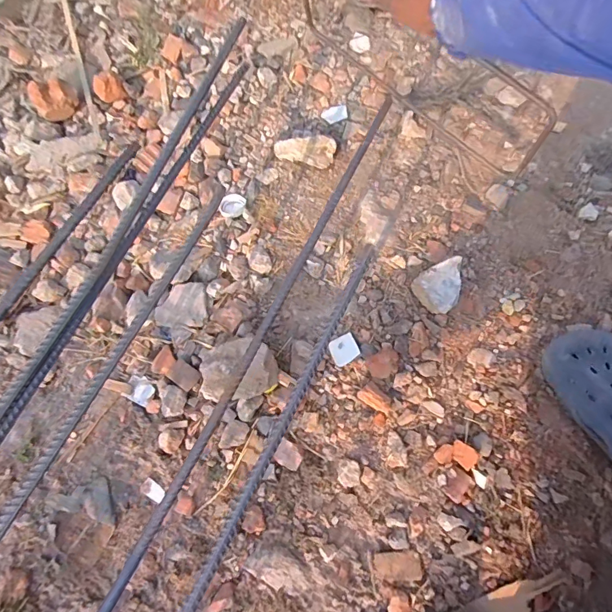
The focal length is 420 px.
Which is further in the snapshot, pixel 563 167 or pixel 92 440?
pixel 563 167

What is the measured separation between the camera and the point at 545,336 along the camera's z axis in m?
0.535

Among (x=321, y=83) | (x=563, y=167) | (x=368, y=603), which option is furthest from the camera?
(x=321, y=83)

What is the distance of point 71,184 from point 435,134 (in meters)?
0.569

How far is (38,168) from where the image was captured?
25.58 inches

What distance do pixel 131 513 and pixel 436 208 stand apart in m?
0.576

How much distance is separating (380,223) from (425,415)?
272 mm

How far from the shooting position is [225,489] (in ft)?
1.654

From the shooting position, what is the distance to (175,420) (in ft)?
1.767

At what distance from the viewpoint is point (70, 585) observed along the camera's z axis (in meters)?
0.484

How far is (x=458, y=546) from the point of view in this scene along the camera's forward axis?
0.467 metres

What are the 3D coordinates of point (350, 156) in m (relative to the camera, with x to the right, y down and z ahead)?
(0.070, -0.237, 0.656)

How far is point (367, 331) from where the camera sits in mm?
550

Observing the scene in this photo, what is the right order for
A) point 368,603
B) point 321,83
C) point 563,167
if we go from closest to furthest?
point 368,603, point 563,167, point 321,83

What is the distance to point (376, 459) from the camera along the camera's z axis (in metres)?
0.511

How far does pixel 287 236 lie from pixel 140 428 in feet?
1.080

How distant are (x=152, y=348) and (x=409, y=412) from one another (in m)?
0.353

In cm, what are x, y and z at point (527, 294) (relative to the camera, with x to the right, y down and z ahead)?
(29.8, -1.6, 55.9)

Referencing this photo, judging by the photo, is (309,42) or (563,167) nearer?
(563,167)

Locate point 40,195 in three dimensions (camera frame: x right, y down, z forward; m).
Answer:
(-0.412, -0.172, 0.645)

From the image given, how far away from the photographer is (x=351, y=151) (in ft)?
2.161

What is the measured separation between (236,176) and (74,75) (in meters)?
0.349

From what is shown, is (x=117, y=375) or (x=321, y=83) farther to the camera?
(x=321, y=83)
